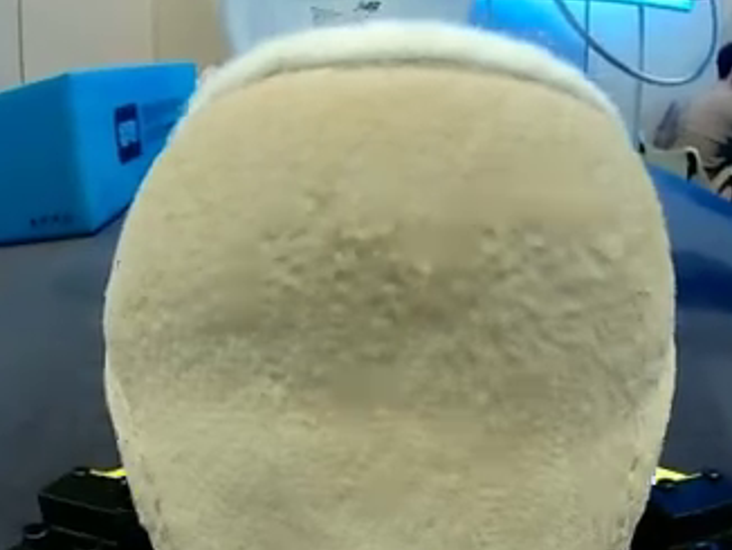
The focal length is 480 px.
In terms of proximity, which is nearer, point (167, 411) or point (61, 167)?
point (167, 411)

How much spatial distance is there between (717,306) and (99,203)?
18.57 inches

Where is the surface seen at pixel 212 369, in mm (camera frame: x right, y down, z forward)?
(-16, 10, 48)

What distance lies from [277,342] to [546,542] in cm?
3.7

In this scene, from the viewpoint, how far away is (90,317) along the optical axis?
0.238m

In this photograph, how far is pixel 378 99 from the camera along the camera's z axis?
0.043 meters

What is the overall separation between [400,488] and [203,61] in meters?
2.685

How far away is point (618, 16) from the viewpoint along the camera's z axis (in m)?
1.618

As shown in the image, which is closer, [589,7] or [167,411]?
[167,411]

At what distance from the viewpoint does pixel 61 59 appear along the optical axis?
1912mm

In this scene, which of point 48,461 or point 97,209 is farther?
point 97,209

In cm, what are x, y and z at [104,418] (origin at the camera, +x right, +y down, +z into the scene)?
(-10.6, 5.7, 16.5)

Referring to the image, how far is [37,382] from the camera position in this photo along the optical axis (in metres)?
0.183

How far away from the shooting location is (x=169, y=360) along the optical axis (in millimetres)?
49

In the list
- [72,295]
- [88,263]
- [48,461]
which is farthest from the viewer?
[88,263]

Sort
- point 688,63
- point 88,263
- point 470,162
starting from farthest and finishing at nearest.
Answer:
point 688,63, point 88,263, point 470,162

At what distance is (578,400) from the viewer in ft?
0.149

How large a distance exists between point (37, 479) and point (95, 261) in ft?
0.697

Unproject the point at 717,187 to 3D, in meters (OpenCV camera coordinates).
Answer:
(1.434, -0.362, 1.538)

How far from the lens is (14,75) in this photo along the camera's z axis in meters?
1.707

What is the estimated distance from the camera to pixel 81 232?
1.169 feet

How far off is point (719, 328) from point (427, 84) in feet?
0.803

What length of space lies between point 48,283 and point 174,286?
1.013 ft
